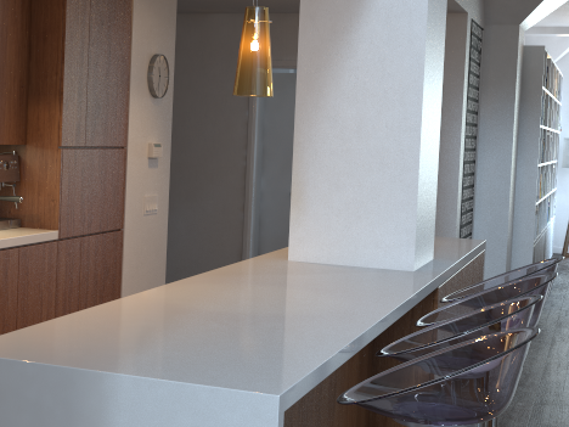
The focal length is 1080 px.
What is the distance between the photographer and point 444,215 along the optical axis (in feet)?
29.4

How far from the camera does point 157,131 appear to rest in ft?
24.4

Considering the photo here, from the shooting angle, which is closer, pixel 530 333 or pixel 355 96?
pixel 530 333

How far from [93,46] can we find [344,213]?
2.13 metres

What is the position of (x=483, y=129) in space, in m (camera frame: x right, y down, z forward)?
(1.80, -0.77, 10.09)

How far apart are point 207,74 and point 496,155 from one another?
2.75m

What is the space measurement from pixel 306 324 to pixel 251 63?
98 cm

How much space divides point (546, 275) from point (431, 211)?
1.49 meters

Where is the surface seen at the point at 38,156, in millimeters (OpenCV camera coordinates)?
(-1422, -330, 6125)

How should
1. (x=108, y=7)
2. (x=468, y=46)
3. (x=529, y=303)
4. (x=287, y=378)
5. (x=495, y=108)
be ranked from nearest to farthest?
(x=287, y=378)
(x=529, y=303)
(x=108, y=7)
(x=468, y=46)
(x=495, y=108)

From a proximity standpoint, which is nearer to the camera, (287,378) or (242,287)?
(287,378)

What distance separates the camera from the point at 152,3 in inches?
283

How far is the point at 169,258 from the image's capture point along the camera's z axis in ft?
31.6

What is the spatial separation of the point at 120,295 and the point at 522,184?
500 centimetres

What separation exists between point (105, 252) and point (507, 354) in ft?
14.7

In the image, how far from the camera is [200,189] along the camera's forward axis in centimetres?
952

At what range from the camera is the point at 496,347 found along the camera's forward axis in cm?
291

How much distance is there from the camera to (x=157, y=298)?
12.6 ft

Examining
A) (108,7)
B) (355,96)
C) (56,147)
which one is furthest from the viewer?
(108,7)

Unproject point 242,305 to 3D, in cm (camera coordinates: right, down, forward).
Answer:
(-15, 32, 379)

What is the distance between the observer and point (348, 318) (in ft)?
12.0

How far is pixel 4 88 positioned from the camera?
231 inches

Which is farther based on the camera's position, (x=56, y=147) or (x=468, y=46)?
(x=468, y=46)
